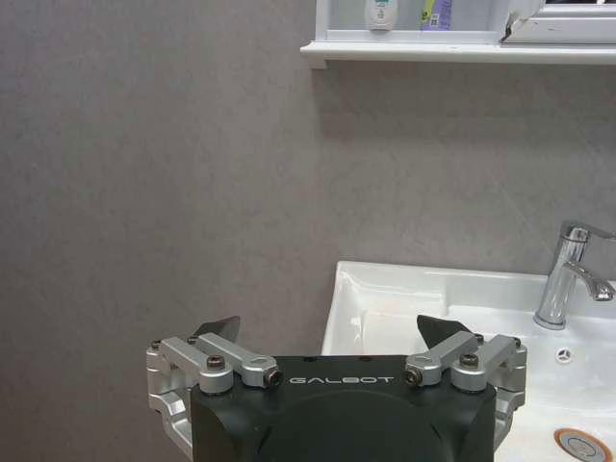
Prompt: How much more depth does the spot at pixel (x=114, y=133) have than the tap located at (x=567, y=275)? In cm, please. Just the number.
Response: 12.0

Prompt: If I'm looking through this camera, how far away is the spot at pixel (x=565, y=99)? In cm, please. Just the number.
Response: 63.7

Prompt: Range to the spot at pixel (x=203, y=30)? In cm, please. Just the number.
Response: 67.9

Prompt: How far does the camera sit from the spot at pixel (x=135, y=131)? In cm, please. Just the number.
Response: 74.3

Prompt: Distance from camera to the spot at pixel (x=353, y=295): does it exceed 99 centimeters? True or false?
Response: False

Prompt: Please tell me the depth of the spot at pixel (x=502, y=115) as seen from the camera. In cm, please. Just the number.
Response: 65.8

